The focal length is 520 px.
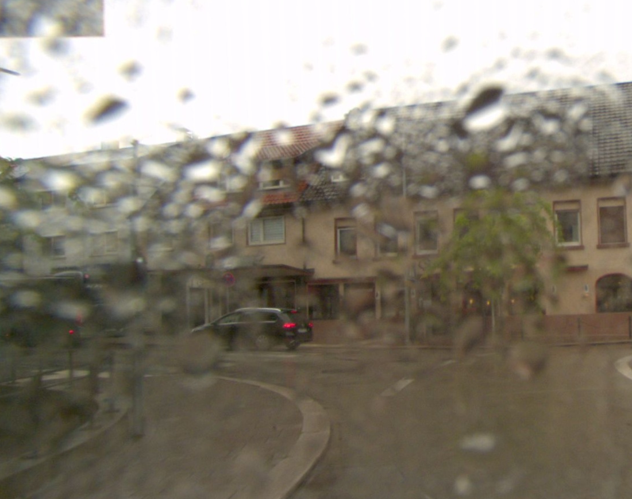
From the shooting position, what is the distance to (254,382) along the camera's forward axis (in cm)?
1182

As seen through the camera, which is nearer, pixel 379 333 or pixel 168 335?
pixel 379 333

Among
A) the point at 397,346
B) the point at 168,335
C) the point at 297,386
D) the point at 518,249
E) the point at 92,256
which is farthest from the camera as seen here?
the point at 92,256

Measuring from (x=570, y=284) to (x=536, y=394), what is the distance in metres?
13.9

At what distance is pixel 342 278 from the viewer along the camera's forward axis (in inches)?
974

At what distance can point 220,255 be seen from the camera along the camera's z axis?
2880cm

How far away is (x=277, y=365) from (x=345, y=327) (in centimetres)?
1006

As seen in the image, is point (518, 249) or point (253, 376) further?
point (518, 249)

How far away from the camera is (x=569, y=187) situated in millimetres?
19850

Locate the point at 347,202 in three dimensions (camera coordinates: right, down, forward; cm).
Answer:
(163, -217, 2479)

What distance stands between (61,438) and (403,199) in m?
16.9

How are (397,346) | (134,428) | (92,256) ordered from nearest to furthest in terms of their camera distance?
1. (134,428)
2. (397,346)
3. (92,256)

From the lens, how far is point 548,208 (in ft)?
54.4

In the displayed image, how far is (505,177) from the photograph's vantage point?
2139 cm

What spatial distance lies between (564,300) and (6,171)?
18154mm

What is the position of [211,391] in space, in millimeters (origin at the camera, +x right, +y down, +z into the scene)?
(-1729, 2549, 10201)

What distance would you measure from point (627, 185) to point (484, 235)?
789 cm

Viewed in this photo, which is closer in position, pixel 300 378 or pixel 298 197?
pixel 300 378

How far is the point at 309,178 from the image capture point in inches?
1085

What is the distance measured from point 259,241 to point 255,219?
109 centimetres

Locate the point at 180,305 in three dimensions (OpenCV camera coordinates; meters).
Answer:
(-6.47, 2.95, 30.37)

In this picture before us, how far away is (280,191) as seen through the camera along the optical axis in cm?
2756

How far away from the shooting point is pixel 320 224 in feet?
84.8
